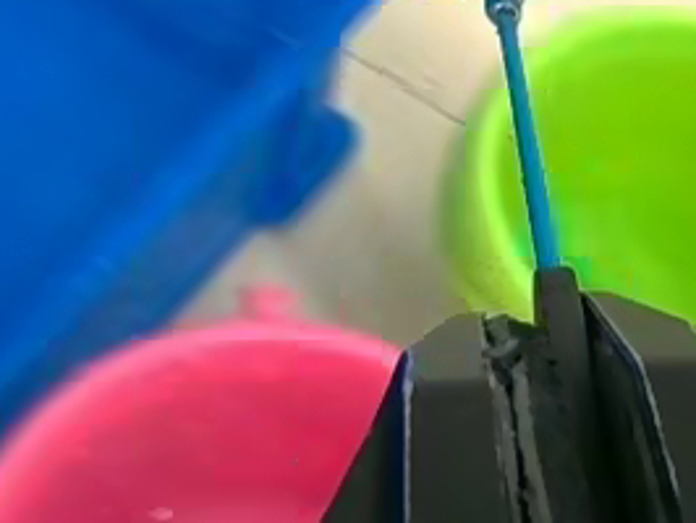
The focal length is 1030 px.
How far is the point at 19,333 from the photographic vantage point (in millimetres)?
211

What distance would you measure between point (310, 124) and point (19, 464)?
130 millimetres

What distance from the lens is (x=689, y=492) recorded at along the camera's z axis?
61mm

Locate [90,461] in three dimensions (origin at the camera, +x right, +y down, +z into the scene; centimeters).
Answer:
(-5.3, 4.2, 21.9)

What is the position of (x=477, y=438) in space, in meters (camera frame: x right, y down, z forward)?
(0.009, 0.012, 0.066)

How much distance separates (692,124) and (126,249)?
162mm

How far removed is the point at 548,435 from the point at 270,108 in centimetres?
18.3

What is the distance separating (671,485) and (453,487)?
0.54 inches

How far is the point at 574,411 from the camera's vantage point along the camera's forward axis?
2.99 inches

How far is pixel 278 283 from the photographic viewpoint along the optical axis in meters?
0.305

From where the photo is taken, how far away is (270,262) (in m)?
0.308

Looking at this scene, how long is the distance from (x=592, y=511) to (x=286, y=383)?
15.7 centimetres

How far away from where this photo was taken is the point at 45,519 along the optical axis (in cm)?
21.5

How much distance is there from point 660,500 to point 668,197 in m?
0.253

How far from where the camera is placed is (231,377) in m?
0.220

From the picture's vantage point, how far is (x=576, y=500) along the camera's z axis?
6.7 cm

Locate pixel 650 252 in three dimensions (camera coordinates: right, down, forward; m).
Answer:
(0.092, -0.003, 0.304)

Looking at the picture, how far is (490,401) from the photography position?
70 mm
